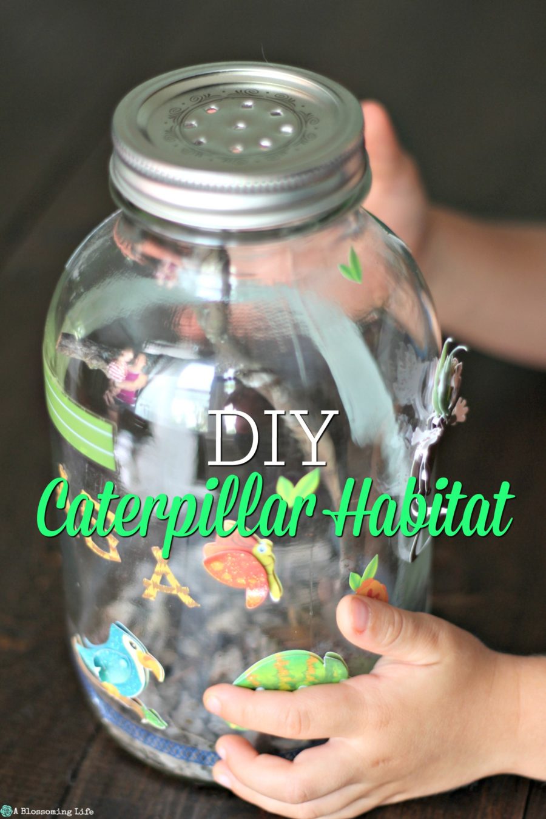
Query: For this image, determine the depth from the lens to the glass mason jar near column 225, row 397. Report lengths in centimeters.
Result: 45.6 cm
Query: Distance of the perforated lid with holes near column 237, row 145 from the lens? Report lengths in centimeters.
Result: 43.6 cm
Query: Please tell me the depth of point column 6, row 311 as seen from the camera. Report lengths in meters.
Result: 0.660 m
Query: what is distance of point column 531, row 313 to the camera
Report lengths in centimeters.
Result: 65.7 cm
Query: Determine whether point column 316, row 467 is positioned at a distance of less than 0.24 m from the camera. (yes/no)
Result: No
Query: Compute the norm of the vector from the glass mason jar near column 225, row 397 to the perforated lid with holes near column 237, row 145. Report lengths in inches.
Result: 3.0 in
